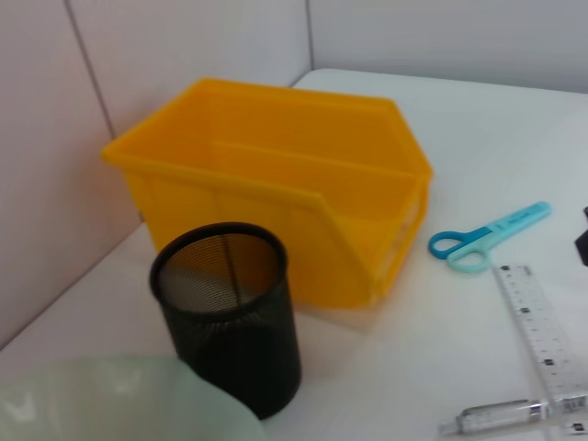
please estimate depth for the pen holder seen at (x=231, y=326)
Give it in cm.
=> 30.4 cm
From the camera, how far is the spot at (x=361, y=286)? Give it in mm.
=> 384 mm
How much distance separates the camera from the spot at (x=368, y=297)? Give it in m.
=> 0.387 m
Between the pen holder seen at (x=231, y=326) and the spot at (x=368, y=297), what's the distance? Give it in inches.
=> 4.7 in
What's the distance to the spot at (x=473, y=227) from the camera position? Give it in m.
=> 0.484 m
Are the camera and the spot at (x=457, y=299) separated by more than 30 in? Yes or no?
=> no
